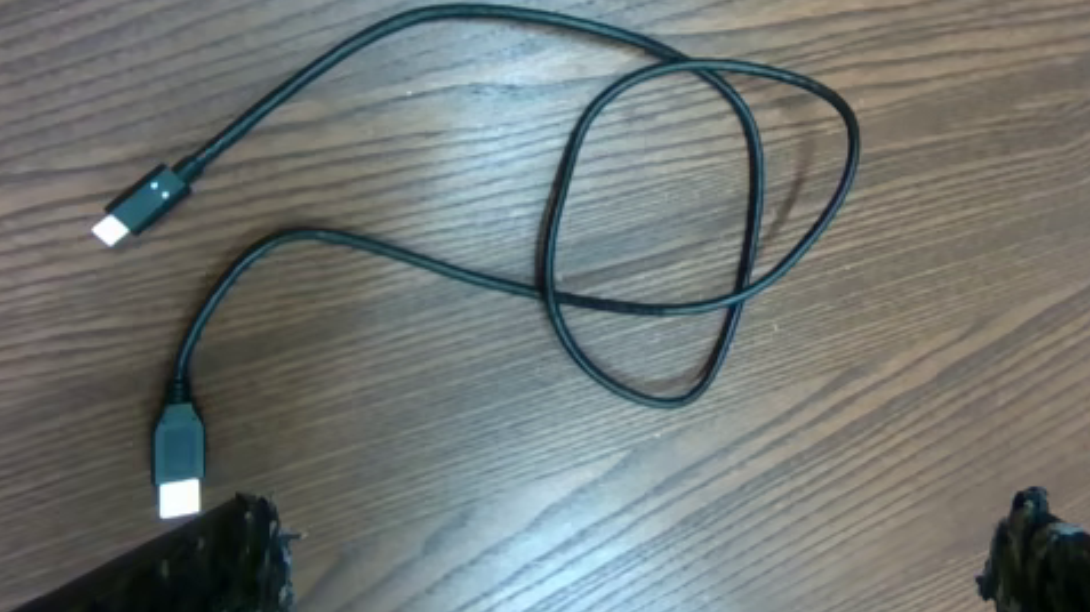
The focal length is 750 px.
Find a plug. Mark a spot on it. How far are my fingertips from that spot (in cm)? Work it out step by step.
Where the fingertips would meet: pixel (639, 539), depth ≈ 9.5 cm
Plug: pixel (133, 211), depth ≈ 23.9 cm
Forward = object depth - fingertip depth = 23.9 - 9.5 = 14.4 cm
Right of the fingertips ≈ -16.6 cm
Down from the fingertips ≈ -5.5 cm
Straight-line distance = sqrt(forward^2 + right^2 + down^2) = sqrt(14.4^2 + (-16.6)^2 + (-5.5)^2) = 22.7 cm
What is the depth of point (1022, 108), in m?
0.345
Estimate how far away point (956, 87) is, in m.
0.333
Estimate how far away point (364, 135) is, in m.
0.263
